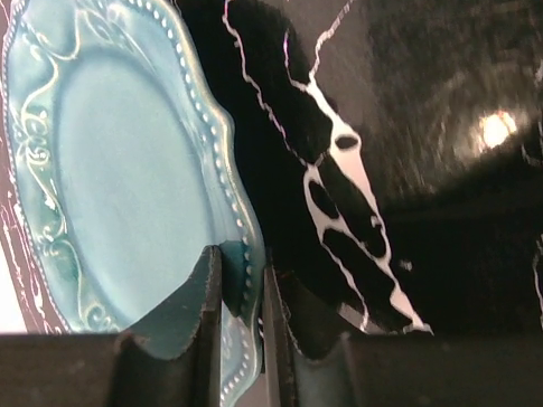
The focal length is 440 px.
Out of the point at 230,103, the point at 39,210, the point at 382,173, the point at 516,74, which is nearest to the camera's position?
the point at 516,74

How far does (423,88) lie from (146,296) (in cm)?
16.6

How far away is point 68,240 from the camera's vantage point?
0.255 metres

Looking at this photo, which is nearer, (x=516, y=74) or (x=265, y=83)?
(x=516, y=74)

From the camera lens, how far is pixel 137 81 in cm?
17.3

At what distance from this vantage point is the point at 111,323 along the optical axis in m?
0.246

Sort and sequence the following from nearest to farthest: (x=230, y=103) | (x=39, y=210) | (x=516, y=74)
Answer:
1. (x=516, y=74)
2. (x=230, y=103)
3. (x=39, y=210)

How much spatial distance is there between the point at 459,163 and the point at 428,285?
0.111 feet

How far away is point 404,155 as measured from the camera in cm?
11.5

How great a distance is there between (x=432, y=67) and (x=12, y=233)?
0.361 metres

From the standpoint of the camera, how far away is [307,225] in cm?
14.2

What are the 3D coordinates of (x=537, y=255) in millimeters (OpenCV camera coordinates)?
(59, 12, 99)

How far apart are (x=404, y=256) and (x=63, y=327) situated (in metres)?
0.294

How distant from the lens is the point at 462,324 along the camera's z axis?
0.376 feet

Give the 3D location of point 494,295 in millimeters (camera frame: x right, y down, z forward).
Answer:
(54, 22, 108)

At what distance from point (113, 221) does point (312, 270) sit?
120 mm

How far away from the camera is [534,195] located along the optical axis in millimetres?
97

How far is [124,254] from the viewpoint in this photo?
8.68 inches

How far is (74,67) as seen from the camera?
0.196 meters

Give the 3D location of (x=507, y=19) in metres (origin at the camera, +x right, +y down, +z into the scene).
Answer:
(0.049, -0.038, 0.093)

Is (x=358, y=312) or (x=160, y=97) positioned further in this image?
(x=160, y=97)

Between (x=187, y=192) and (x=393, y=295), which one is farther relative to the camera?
(x=187, y=192)

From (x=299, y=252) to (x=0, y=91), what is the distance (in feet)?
0.884
